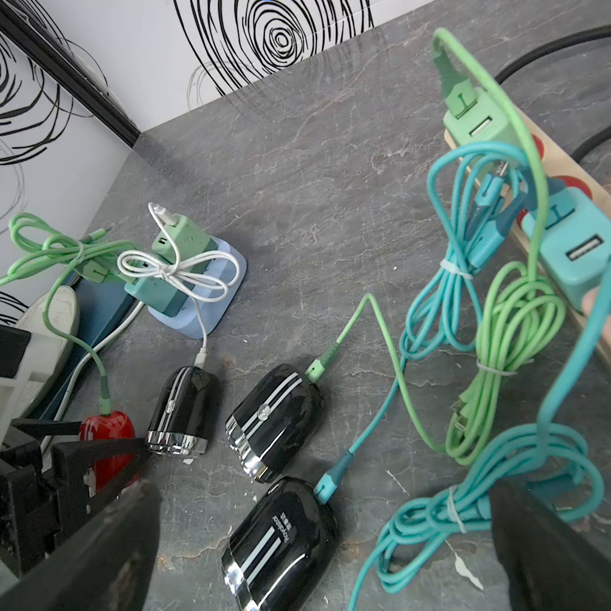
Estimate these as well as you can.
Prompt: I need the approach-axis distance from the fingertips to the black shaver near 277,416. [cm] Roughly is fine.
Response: 11cm more.

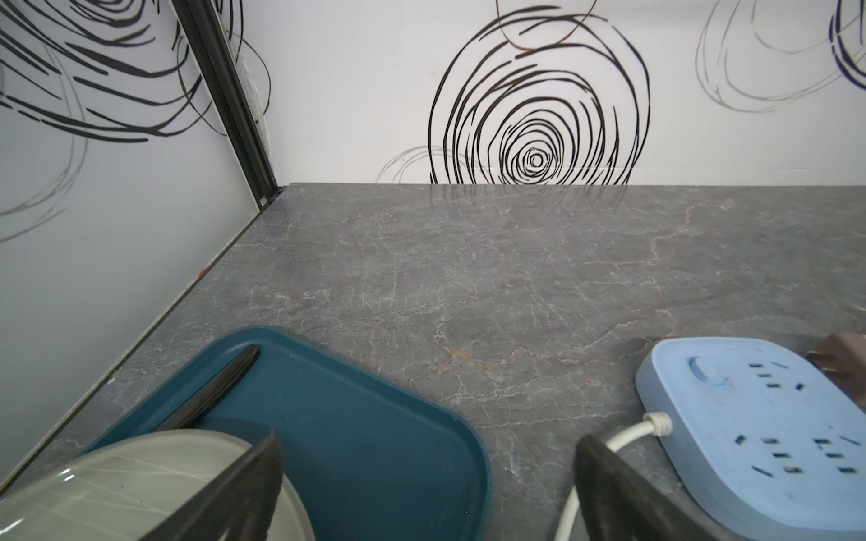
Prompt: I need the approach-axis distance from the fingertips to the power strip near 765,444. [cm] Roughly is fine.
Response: 4cm more.

